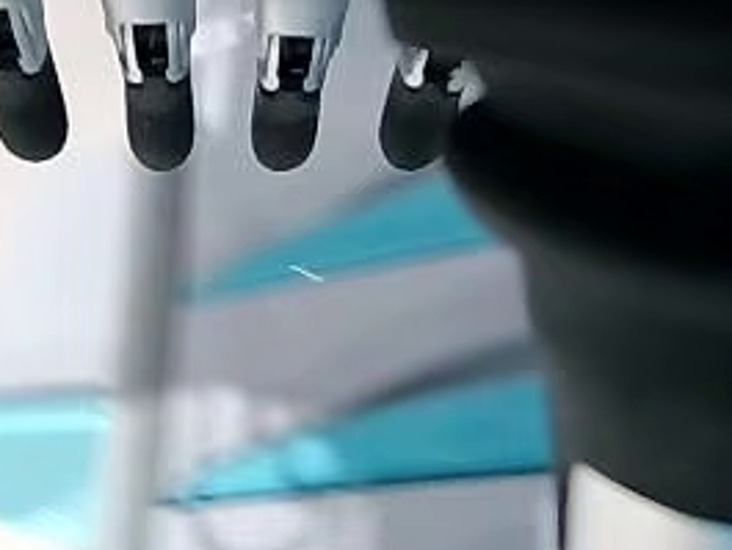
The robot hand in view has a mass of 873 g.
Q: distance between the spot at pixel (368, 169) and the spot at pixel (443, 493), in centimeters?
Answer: 18 centimetres
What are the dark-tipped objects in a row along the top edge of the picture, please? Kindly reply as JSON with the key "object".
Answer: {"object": "robot fingers"}
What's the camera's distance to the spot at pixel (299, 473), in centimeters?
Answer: 35 centimetres
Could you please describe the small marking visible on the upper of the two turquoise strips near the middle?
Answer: A short, thin white line
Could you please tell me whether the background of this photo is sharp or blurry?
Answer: The background is quite blurry.
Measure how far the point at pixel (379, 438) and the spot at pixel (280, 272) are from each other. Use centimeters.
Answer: 11 centimetres
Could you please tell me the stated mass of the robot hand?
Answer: 873 g
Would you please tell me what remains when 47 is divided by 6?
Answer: The remainder is 5.
